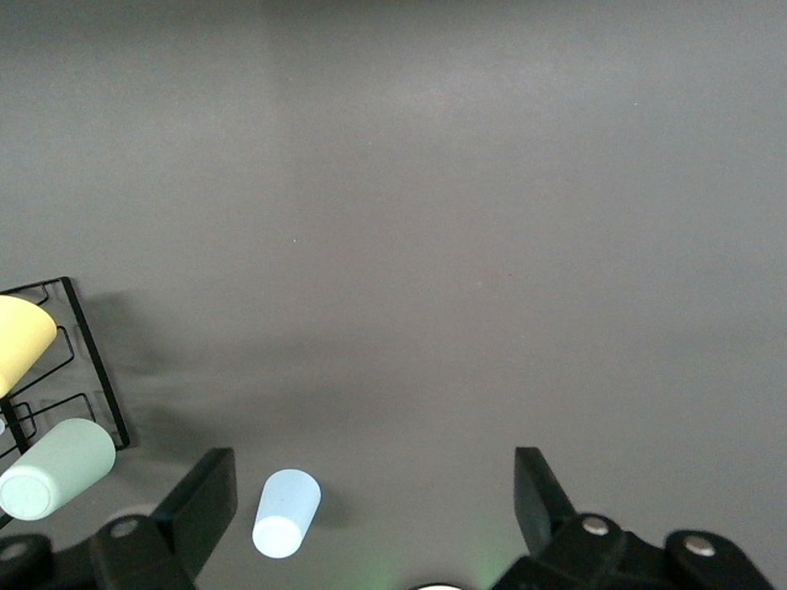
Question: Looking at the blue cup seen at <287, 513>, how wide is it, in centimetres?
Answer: 6.9 cm

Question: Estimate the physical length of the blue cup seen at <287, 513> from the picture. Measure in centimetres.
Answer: 10.4 cm

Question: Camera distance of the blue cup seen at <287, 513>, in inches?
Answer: 21.8 in

